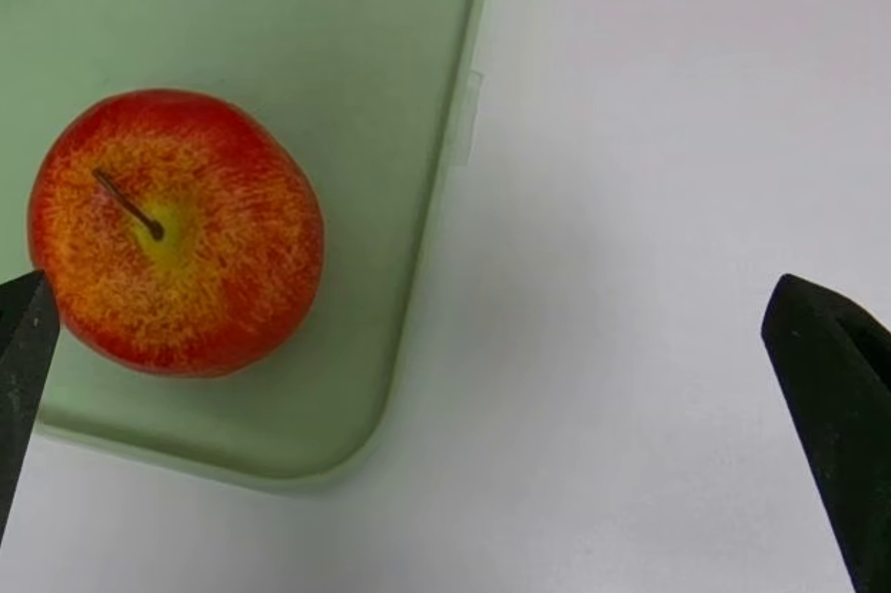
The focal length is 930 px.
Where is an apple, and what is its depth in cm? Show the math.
Location: (176, 228)
Opposite edges: (27, 232), (323, 232)
Size in pixels = 323 - 27 = 296 px
Real size: about 7.6 cm
Distance = focal length * real size / size in pixels = 930 * 7.6 / 296 = 23.9 cm
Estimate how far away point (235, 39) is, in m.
0.31
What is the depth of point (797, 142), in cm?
27.3
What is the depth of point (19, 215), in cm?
31.5
